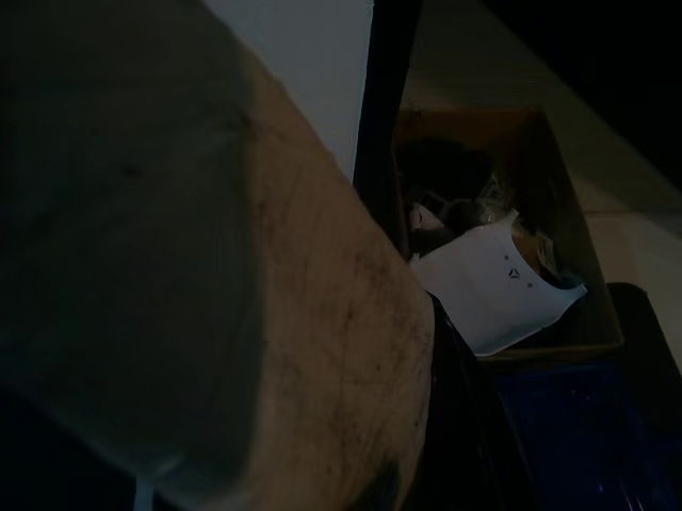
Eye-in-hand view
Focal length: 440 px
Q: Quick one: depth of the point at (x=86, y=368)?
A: around 65 mm
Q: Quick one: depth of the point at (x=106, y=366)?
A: around 65 mm
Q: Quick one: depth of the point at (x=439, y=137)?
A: around 821 mm
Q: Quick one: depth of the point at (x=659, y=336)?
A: around 777 mm
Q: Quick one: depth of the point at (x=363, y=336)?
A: around 65 mm
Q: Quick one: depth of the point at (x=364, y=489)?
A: around 62 mm
